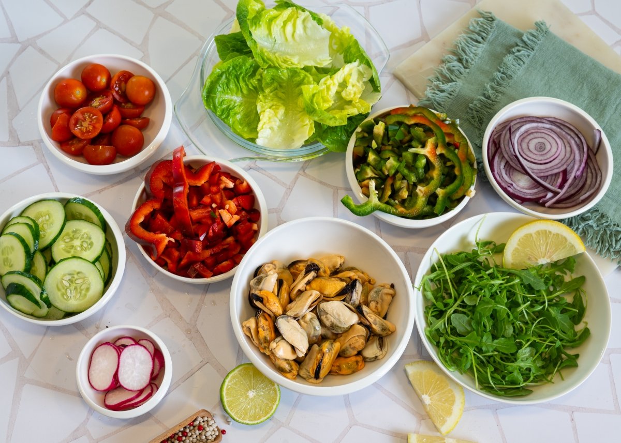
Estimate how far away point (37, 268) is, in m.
0.650
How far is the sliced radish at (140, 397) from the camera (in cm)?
64.5
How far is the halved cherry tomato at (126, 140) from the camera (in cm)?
69.1
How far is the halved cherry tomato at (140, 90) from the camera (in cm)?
70.0
